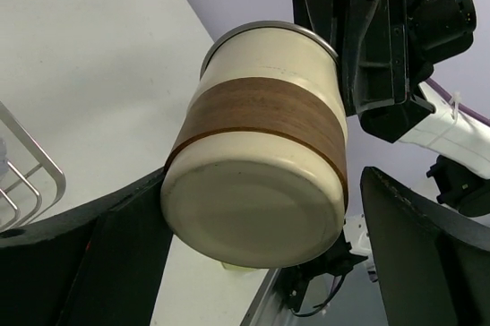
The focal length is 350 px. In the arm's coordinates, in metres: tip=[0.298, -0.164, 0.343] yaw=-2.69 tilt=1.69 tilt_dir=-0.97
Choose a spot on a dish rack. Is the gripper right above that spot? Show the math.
Dish rack: at (24, 190)
Going straight down, the gripper lands at: (271, 171)
Offset right in the image: about -0.040 m
Offset up in the image: about 0.140 m (measured in the arm's xy plane; from this camera angle, the point appears below the landing spot)
Image right, in the arm's axes = (cos(yaw), sin(yaw)) = (cos(-2.69), sin(-2.69)) = (-0.900, -0.436)
Image up, in the arm's axes = (-sin(yaw), cos(yaw)) = (0.436, -0.900)
Move = offset right * image right + offset up * image up = -0.040 * (-0.900, -0.436) + 0.140 * (0.436, -0.900) = (0.097, -0.109) m
Goal = tip + move = (0.298, -0.164) + (0.097, -0.109) = (0.395, -0.273) m
Length of the move = sqrt(0.097^2 + (-0.109)^2) = 0.146 m
Lined up (within 0.02 m)? 0.146 >= 0.02, so no
